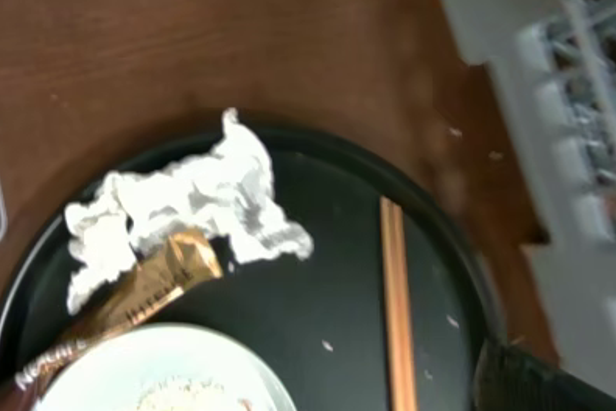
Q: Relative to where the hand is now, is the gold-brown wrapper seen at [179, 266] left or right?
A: Left.
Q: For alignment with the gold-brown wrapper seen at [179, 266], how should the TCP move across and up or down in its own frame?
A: Left: 3.6 cm; down: 12.3 cm.
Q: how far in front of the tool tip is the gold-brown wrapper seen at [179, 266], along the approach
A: 21.0 cm.
